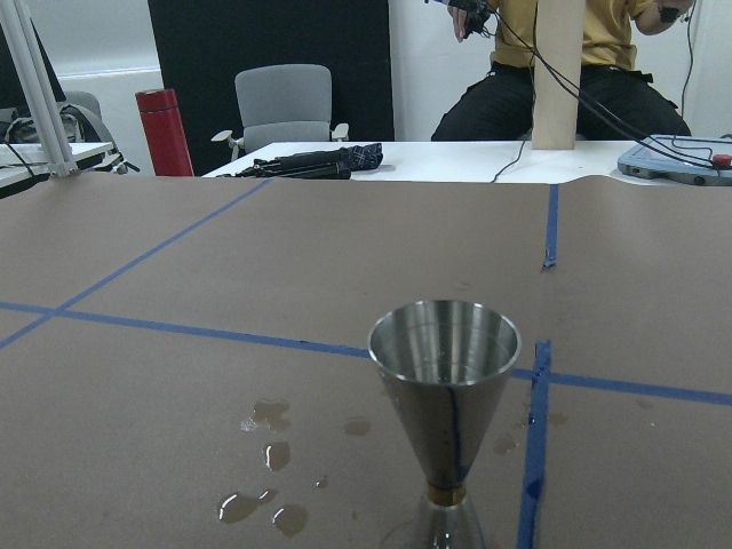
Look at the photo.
(1) For my depth test, please say which of the point at (278, 364) and the point at (47, 293) is the farther object.
Solution: the point at (47, 293)
(2) How far is it from the point at (392, 222) over to the point at (278, 364)?
Solution: about 273 millimeters
(3) Of the point at (302, 169) and the point at (502, 65), which is a longer way from the camera?
Solution: the point at (502, 65)
(4) In three-dimensional space, how far apart are the point at (44, 240) and the point at (174, 313)?
Solution: about 305 millimeters
(5) distance camera the point at (392, 222)
Solution: about 594 millimeters
